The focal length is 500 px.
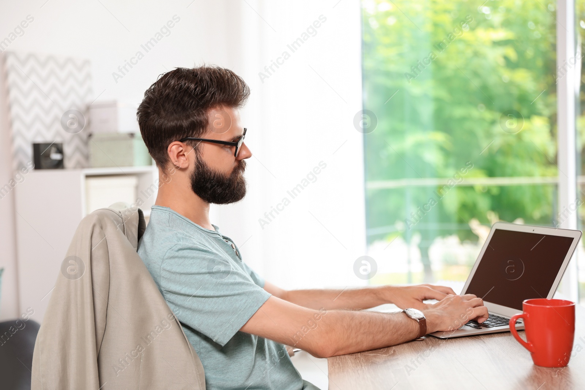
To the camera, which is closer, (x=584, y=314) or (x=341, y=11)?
(x=584, y=314)

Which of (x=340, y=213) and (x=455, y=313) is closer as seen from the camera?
(x=455, y=313)

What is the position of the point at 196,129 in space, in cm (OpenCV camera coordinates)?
(-25, -17, 128)

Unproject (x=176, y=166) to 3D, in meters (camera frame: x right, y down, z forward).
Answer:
(-0.30, -0.07, 1.30)

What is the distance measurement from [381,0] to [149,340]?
2.95 meters

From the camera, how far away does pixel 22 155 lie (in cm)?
229

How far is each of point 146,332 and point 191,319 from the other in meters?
0.10

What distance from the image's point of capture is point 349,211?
10.4ft

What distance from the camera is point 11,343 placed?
1.93m

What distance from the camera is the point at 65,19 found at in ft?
8.12

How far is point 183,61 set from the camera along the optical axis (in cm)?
316

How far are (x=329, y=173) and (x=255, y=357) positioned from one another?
206cm

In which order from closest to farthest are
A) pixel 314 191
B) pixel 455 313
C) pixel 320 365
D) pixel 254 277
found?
pixel 455 313 < pixel 254 277 < pixel 320 365 < pixel 314 191

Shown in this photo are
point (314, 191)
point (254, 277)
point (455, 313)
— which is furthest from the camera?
point (314, 191)

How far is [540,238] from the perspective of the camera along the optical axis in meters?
1.21

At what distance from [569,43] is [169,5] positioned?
2358mm

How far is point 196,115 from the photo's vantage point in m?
1.28

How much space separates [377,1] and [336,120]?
0.89m

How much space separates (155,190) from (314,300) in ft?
4.41

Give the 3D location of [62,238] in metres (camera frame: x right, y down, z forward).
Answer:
(-1.05, 0.20, 2.28)

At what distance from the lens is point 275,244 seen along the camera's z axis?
3.25 metres

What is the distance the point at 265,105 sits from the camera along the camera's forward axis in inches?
128
